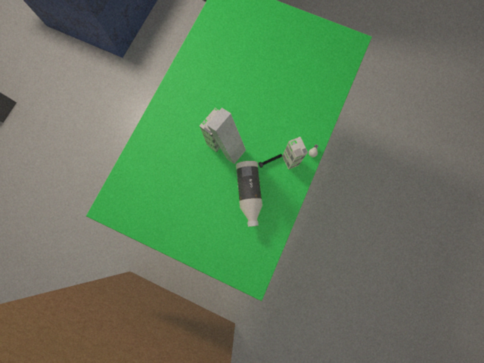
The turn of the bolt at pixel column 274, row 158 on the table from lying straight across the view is 25 deg.
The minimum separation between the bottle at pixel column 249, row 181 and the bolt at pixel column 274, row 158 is 0.3 inches.
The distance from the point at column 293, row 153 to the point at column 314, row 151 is 5.2 inches.
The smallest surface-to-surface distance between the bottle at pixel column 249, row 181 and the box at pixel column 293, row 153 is 3.3 inches.
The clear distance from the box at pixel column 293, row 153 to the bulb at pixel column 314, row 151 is 1.6 inches.
